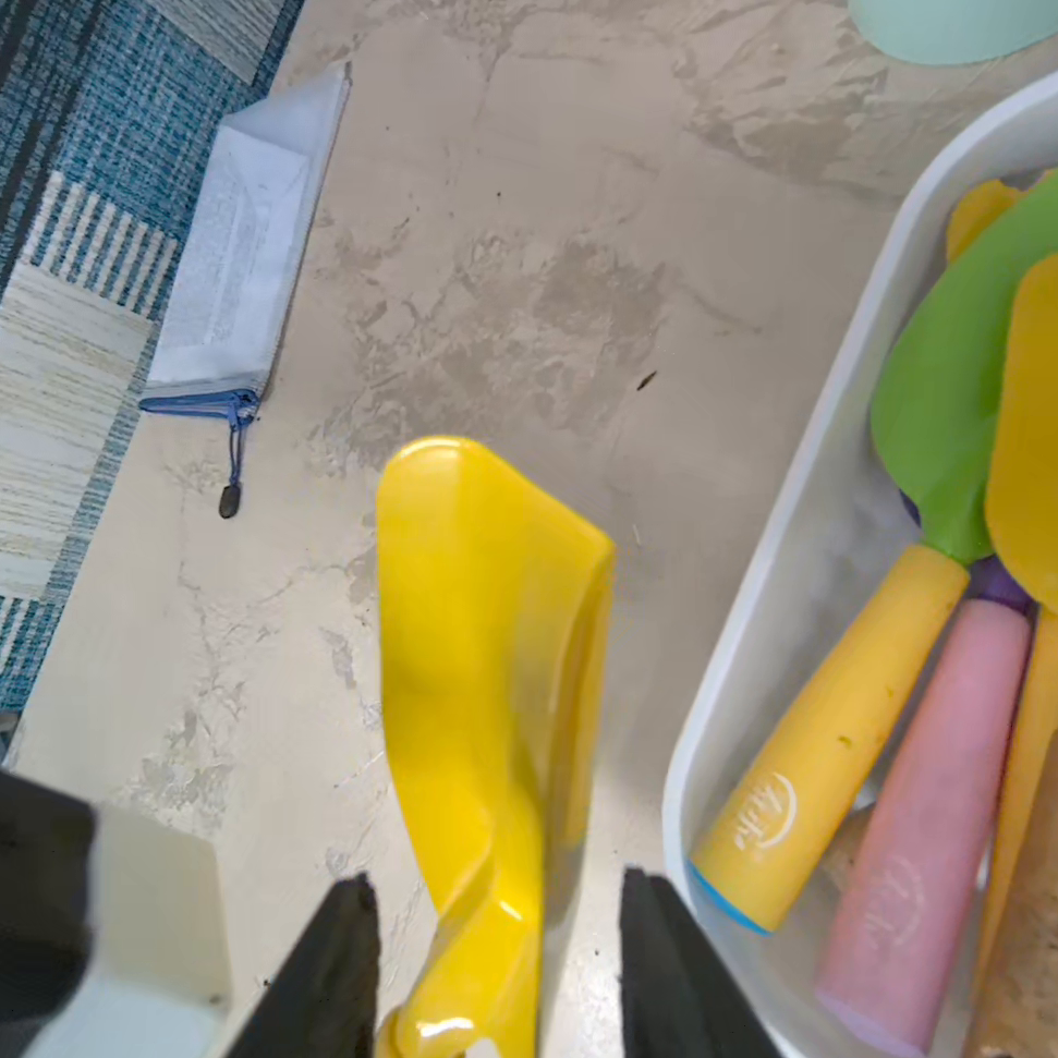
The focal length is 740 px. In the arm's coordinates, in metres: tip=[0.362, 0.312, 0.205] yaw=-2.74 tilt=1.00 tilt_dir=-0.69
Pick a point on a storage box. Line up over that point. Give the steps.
Storage box: at (809, 550)
Going straight down, the gripper lands at: (764, 877)
Gap right in the picture ~ 0.018 m
Gap up in the picture ~ 0.080 m
Picture right, in the arm's axes = (cos(yaw), sin(yaw)) = (cos(-2.74), sin(-2.74)) = (-0.920, -0.391)
Picture up, in the arm's axes = (-sin(yaw), cos(yaw)) = (0.391, -0.920)
Move = gap right * picture right + gap up * picture up = 0.018 * (-0.920, -0.391) + 0.080 * (0.391, -0.920) = (0.015, -0.081) m
Target = tip + move = (0.362, 0.312) + (0.015, -0.081) = (0.377, 0.231) m
Length of the move = sqrt(0.015**2 + (-0.081)**2) = 0.082 m
Already lined up (within 0.02 m)? 0.082 >= 0.02, so no
